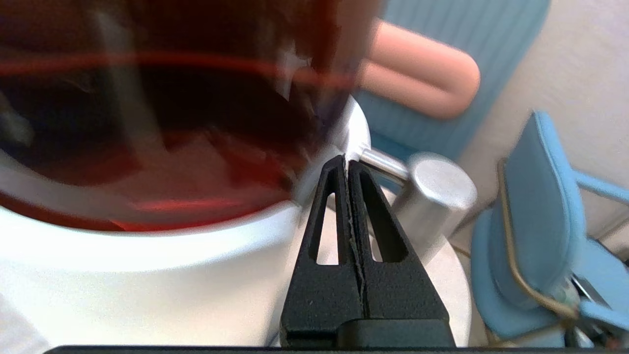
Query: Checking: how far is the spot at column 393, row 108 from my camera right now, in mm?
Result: 1131 millimeters
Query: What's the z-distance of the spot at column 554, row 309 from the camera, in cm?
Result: 64.4 centimeters
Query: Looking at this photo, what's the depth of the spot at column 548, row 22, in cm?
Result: 83.1 centimeters
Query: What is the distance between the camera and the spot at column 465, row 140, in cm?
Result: 110.4 centimeters
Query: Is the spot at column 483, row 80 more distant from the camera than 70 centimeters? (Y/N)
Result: Y
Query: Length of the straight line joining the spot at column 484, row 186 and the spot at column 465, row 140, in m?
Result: 0.216 meters
